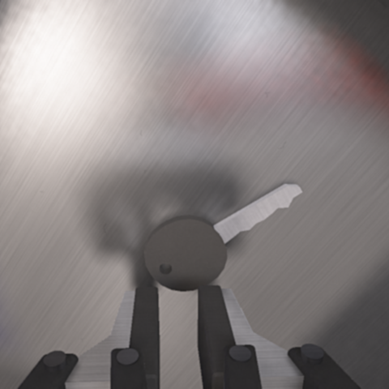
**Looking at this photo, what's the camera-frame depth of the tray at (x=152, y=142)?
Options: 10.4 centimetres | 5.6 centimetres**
10.4 centimetres

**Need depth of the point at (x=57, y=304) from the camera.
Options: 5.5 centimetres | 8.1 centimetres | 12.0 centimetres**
12.0 centimetres

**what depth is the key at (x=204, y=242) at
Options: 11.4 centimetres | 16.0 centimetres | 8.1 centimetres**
11.4 centimetres

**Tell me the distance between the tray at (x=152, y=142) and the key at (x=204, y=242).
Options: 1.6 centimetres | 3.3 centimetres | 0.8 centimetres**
3.3 centimetres

